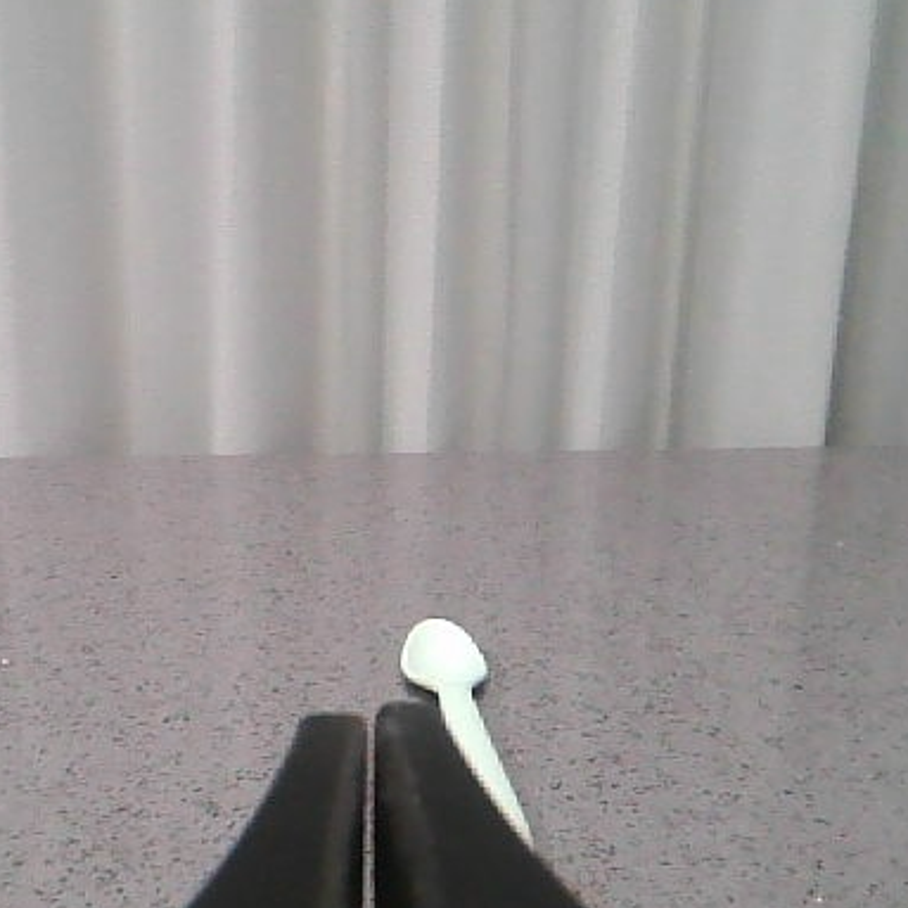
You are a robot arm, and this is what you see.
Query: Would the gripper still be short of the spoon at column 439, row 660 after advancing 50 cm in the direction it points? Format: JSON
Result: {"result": false}
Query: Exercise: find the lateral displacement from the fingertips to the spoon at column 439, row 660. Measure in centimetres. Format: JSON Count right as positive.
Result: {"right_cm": 3.3}
